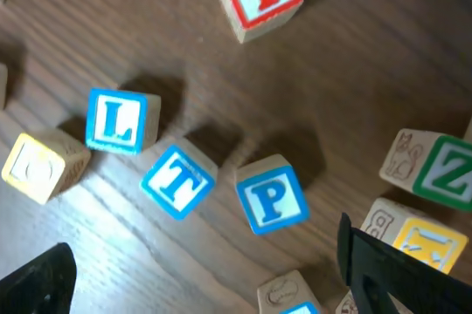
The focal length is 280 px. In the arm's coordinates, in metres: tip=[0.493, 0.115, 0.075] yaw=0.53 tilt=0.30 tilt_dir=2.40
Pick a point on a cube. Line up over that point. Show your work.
Cube: pixel (123, 112)
Where the gripper would land: (211, 193)
Error right in the image ≈ -0.043 m
Error up in the image ≈ 0.049 m
Image right, in the arm's axes = (cos(yaw), sin(yaw)) = (cos(0.53), sin(0.53)) = (0.863, 0.506)
Image up, in the arm's axes = (-sin(yaw), cos(yaw)) = (-0.506, 0.863)
Move = error right * image right + error up * image up = -0.043 * (0.863, 0.506) + 0.049 * (-0.506, 0.863) = (-0.062, 0.021) m
Target = tip + move = (0.493, 0.115) + (-0.062, 0.021) = (0.431, 0.136) m
Distance to move = sqrt((-0.062)^2 + 0.021^2) = 0.065 m
Lined up before the move (within 0.02 m)? 0.065 >= 0.02, so no
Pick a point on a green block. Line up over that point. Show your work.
Green block: pixel (447, 183)
Where the gripper would land: (211, 193)
Error right in the image ≈ 0.111 m
Error up in the image ≈ 0.017 m
Image right, in the arm's axes = (cos(yaw), sin(yaw)) = (cos(0.53), sin(0.53)) = (0.863, 0.506)
Image up, in the arm's axes = (-sin(yaw), cos(yaw)) = (-0.506, 0.863)
Move = error right * image right + error up * image up = 0.111 * (0.863, 0.506) + 0.017 * (-0.506, 0.863) = (0.087, 0.071) m
Target = tip + move = (0.493, 0.115) + (0.087, 0.071) = (0.580, 0.186) m
Distance to move = sqrt(0.087^2 + 0.071^2) = 0.112 m
Lined up before the move (within 0.02 m)? 0.112 >= 0.02, so no
